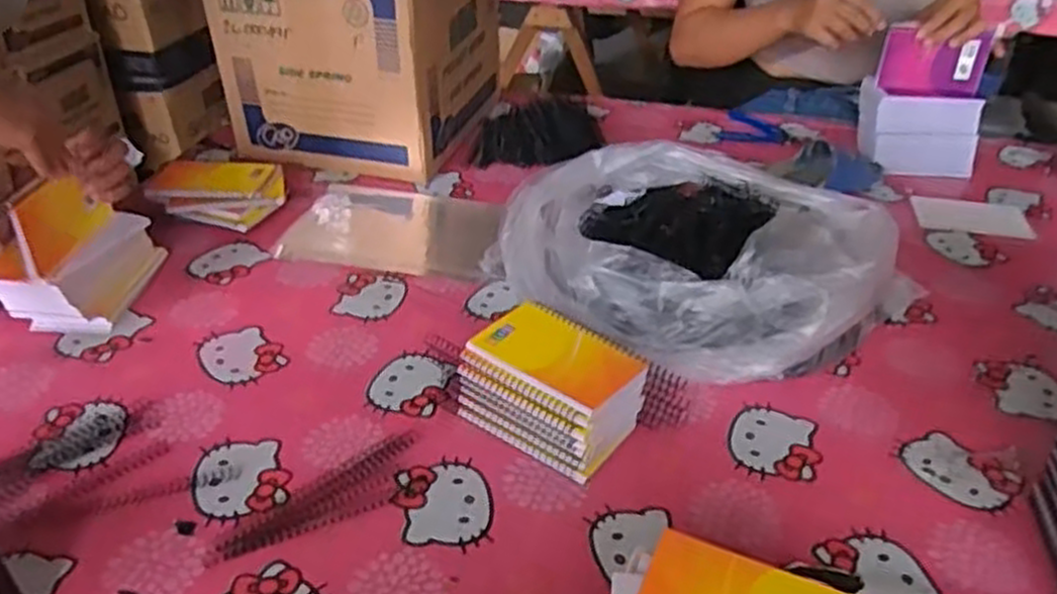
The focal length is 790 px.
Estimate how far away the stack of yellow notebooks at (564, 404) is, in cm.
65.8
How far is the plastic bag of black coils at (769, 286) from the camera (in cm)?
79.8
